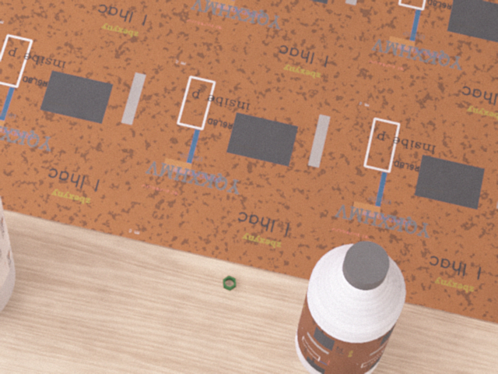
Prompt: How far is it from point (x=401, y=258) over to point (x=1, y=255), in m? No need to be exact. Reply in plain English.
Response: Roughly 1.0 m.

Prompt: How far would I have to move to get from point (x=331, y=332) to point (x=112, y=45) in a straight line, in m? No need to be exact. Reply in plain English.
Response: Approximately 1.1 m.

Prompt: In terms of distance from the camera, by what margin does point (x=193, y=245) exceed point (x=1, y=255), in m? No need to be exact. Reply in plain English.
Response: 0.9 m more distance.

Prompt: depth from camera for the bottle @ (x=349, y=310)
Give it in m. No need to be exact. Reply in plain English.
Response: It's 1.1 m away.

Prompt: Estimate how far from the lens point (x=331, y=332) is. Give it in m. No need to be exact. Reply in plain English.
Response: Estimated at 1.1 m.

